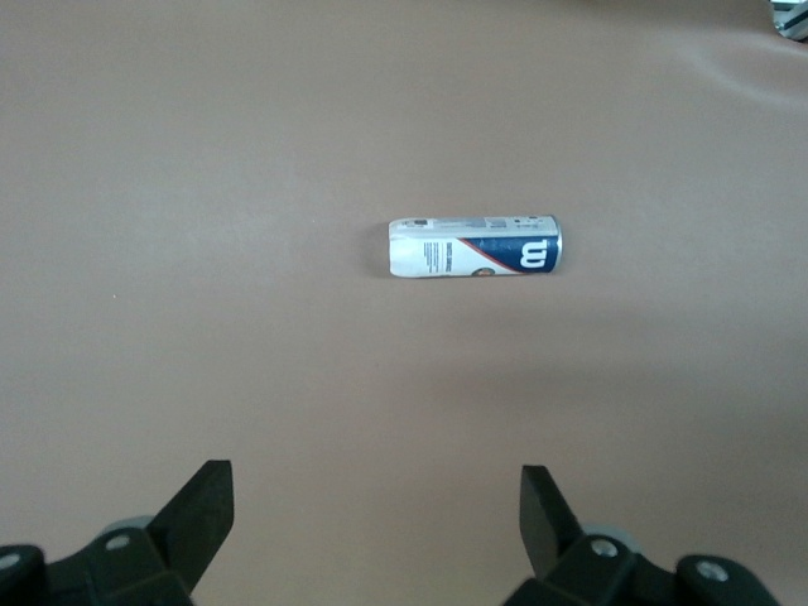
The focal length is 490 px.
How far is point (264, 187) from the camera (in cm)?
65.1
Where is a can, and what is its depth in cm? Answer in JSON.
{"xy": [458, 246], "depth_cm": 59.7}
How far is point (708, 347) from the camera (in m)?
0.695
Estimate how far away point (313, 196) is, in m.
0.655
